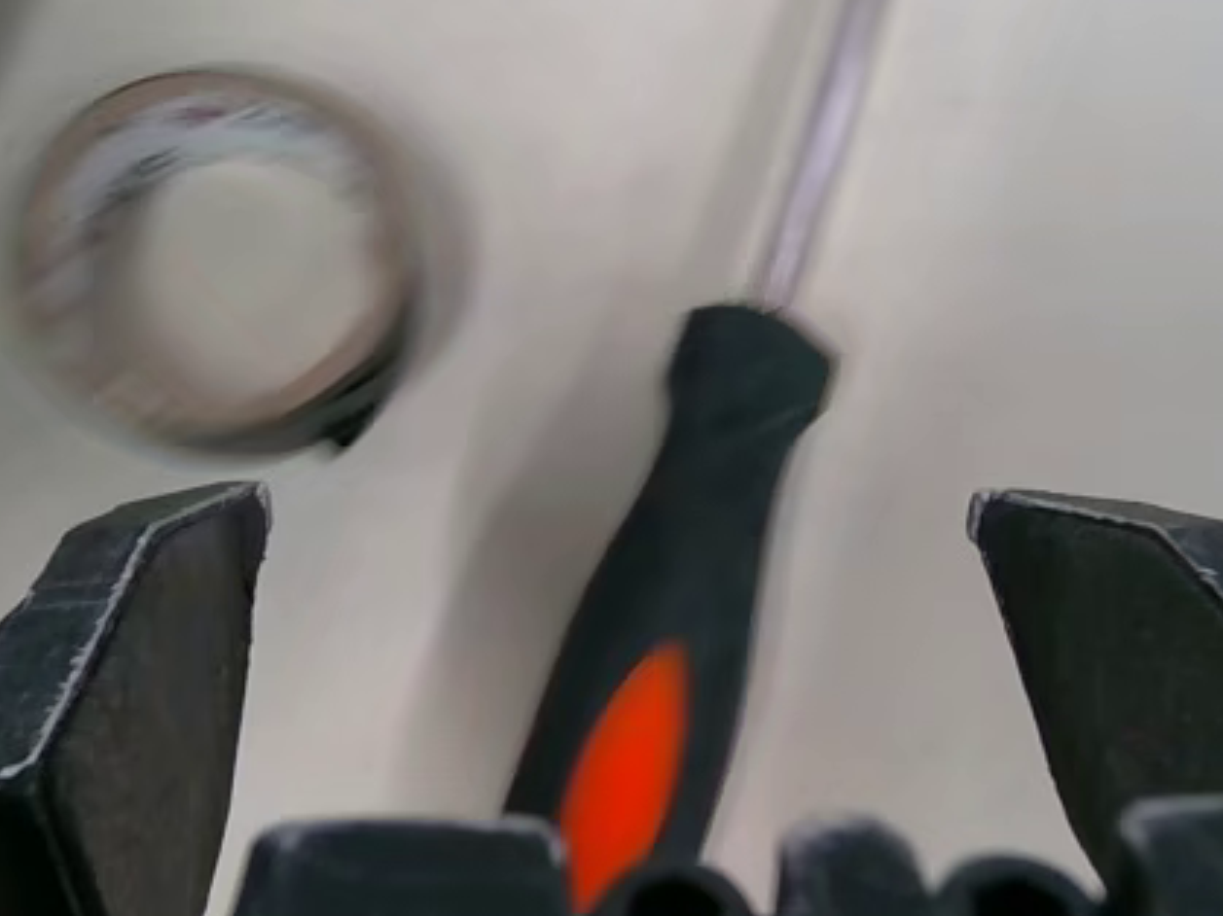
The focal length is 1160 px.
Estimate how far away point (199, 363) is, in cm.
14.2
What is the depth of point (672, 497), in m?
0.136
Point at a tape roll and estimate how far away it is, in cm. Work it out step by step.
Location: (167, 126)
Opposite edges: (199, 449), (241, 72)
Size in the image = √((241 − 199)² + (449 − 72)²) = 379 px
True size ≈ 4.7 cm
Depth = focal length × true size ÷ size in the image = 1160 × 4.7 ÷ 379 = 14.4 cm
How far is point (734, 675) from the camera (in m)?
0.132
